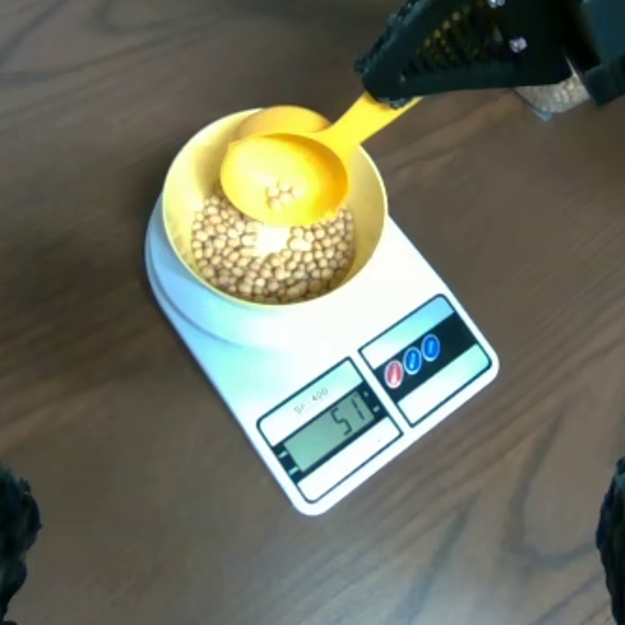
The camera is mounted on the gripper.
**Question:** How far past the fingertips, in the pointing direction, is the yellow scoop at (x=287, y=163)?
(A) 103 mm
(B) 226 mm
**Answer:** (B)

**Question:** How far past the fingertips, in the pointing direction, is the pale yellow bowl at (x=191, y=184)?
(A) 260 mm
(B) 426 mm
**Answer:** (A)

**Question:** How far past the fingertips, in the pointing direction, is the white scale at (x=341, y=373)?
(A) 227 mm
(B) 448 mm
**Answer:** (A)

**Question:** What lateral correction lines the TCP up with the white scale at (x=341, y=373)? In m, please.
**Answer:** right: 0.011 m

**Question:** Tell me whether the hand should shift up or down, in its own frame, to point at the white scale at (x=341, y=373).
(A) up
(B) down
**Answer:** (B)

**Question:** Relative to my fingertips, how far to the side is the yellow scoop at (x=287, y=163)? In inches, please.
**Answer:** left: 0.7 in

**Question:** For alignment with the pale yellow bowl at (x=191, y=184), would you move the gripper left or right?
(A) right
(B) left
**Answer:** (B)

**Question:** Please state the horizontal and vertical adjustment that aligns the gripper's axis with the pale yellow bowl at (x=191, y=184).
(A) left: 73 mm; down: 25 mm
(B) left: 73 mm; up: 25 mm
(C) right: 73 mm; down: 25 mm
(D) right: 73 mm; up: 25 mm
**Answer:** (A)

